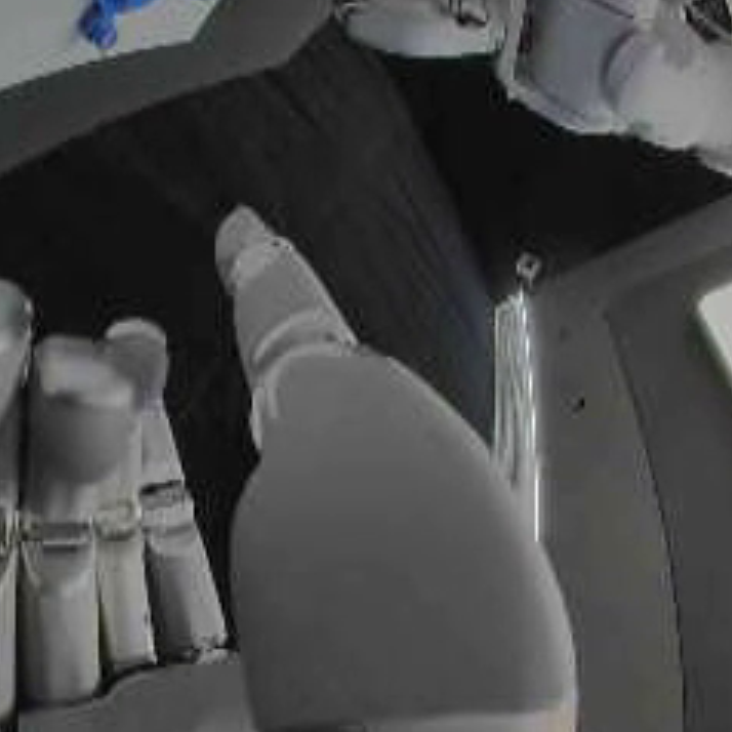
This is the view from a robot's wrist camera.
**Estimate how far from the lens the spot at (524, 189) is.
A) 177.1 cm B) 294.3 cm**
B) 294.3 cm

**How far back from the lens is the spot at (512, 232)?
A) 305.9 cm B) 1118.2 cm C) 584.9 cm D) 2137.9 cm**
A) 305.9 cm

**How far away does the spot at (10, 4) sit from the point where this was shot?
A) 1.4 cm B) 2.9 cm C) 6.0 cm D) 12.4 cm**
D) 12.4 cm

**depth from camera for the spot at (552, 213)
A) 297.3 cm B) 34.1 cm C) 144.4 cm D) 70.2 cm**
A) 297.3 cm

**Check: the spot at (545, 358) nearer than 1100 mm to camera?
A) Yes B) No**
B) No

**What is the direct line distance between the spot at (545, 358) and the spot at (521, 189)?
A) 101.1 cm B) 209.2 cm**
A) 101.1 cm

